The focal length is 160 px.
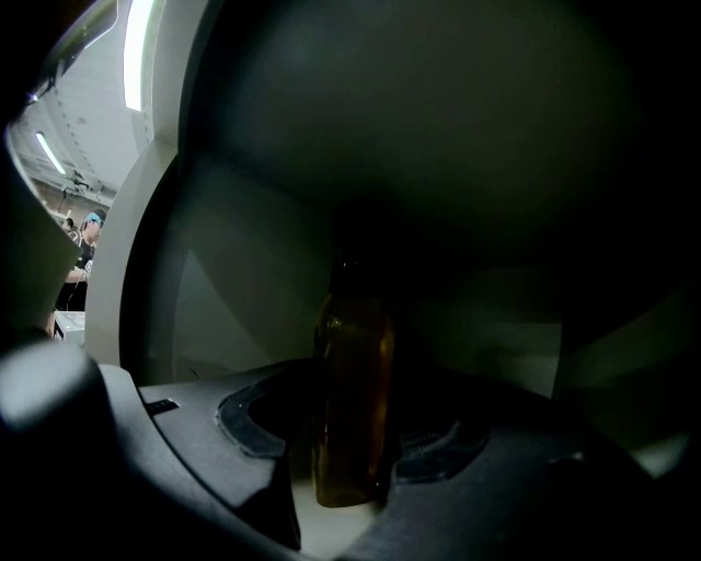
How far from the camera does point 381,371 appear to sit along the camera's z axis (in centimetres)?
8.4

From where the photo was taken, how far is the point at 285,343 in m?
0.134

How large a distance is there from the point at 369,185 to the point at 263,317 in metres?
0.133

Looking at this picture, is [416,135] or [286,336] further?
[286,336]

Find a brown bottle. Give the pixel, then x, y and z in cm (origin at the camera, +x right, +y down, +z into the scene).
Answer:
(353, 352), at (0.1, 4.0, 8.4)

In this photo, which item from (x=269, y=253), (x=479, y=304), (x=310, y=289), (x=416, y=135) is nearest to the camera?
(x=416, y=135)

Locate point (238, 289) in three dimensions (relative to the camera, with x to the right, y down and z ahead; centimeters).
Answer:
(-8.4, 0.9, 10.8)

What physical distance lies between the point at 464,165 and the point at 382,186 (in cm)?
6.1

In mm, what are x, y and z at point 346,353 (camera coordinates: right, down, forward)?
(-3, 40, 84)

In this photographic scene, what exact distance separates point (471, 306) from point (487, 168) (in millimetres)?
246

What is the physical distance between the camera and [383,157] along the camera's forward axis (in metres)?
0.090

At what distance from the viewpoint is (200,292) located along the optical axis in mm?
90

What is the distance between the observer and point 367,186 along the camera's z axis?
0.119 meters

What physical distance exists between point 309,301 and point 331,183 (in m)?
0.107

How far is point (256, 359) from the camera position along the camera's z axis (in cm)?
11.4

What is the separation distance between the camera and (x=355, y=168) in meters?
0.103

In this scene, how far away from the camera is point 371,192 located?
0.126 meters

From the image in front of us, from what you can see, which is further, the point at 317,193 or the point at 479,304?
the point at 479,304
